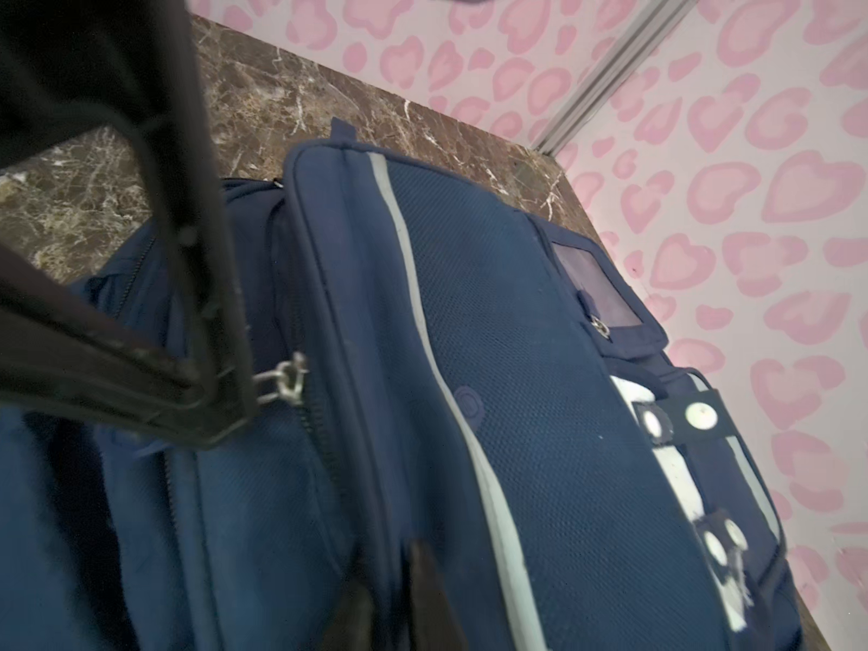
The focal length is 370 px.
1. What is the remaining forward travel for the fingers to reach the bag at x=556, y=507?
It's 2.7 centimetres.
2. How far sideways must you move the gripper to be aligned with the bag?
Should be 6.2 centimetres right.
